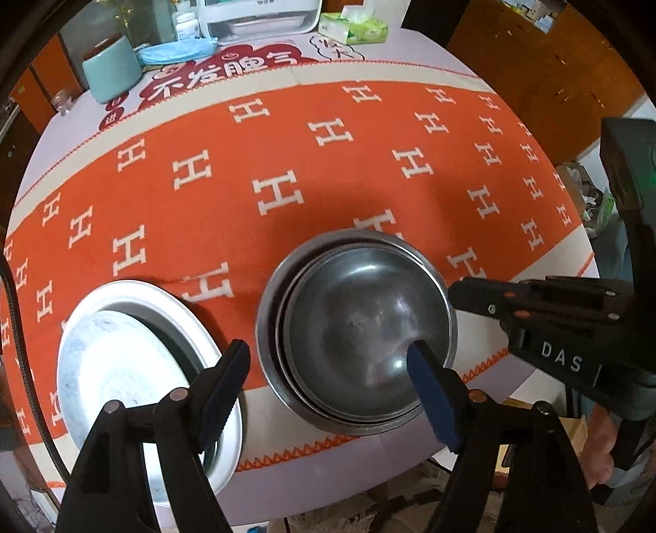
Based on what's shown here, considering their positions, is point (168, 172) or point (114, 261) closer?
point (114, 261)

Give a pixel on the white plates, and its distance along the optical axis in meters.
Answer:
[133, 353], 0.164 meters

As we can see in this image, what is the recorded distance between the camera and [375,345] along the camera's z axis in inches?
6.56

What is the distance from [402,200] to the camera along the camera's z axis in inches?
10.61

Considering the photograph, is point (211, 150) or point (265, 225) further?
point (211, 150)

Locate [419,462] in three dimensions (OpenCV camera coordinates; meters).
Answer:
(0.093, 0.194, 0.186)

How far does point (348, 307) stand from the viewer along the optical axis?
0.557 ft

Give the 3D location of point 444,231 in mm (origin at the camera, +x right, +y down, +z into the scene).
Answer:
(132, -40, 266)

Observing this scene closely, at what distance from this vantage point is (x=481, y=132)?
351 mm

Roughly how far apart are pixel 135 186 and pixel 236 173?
5.25 inches

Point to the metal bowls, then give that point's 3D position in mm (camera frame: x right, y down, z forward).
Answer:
[360,328], at (22, 42, 168)

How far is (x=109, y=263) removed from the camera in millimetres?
200

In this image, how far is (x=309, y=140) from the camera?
27.9 cm

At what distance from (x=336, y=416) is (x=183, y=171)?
286 millimetres

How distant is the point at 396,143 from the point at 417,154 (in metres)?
0.030

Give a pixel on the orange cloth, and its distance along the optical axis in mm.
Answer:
(285, 162), 264 mm

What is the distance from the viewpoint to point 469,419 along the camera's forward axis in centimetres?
6.1

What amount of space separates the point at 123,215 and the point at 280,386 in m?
0.256

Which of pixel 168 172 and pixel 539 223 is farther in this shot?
pixel 539 223

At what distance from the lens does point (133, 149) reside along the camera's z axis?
24.6 centimetres
